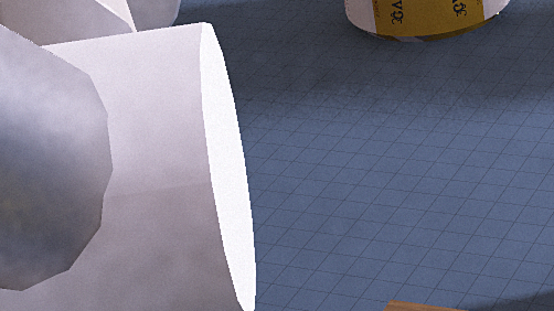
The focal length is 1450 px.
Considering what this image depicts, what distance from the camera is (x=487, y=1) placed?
2.376ft

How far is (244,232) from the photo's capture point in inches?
14.96

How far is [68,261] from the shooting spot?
33.5cm

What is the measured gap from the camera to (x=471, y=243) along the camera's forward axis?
1.838ft

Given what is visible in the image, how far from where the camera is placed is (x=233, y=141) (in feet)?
1.26

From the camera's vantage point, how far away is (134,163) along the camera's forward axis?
33.2 cm
